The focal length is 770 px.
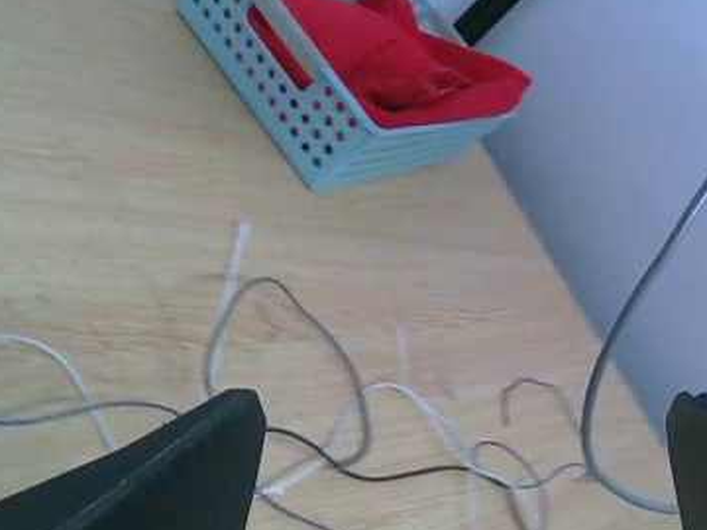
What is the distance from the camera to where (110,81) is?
54.2 centimetres

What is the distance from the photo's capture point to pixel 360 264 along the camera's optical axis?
60.5 centimetres

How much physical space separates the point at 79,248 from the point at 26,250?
29 millimetres

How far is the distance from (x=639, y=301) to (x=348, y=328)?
1.454ft

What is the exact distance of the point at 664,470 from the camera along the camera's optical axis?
28.83 inches

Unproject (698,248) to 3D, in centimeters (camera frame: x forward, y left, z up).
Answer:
(80.9, -37.9, 2.0)

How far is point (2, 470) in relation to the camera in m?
0.34

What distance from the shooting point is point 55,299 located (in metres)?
0.41

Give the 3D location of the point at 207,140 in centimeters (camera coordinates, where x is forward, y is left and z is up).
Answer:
(57.4, 10.2, 8.8)

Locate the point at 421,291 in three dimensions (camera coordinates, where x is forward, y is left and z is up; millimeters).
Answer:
(636, -57, -22)

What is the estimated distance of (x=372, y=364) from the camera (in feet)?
1.77

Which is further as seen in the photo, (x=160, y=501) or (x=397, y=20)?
(x=397, y=20)

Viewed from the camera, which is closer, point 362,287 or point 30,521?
point 30,521

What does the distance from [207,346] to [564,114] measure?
617mm

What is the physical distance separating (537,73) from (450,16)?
0.14 m

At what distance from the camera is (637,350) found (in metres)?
0.85

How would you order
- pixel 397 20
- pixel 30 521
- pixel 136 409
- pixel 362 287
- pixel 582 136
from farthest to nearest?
pixel 582 136, pixel 397 20, pixel 362 287, pixel 136 409, pixel 30 521

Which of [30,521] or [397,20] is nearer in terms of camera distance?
[30,521]

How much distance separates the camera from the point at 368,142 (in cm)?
57.4

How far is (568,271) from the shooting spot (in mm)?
914

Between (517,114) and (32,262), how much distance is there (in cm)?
68.4

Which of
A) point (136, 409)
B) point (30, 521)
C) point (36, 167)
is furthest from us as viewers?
point (36, 167)

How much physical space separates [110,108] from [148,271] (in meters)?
0.13
